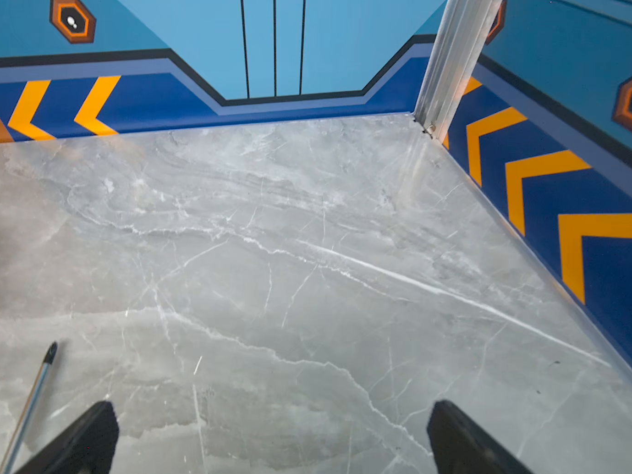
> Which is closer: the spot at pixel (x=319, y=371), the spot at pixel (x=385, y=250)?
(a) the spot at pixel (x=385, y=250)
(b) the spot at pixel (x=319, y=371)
b
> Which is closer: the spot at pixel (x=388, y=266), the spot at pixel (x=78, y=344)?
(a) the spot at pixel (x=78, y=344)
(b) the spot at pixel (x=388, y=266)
a
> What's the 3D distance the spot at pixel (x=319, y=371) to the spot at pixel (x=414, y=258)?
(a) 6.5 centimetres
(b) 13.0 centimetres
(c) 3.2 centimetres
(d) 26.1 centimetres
b
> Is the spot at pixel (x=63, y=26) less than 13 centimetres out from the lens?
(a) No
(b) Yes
a
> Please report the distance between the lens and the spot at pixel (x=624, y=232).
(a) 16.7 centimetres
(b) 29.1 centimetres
b
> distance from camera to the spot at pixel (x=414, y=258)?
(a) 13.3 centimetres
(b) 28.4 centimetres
b
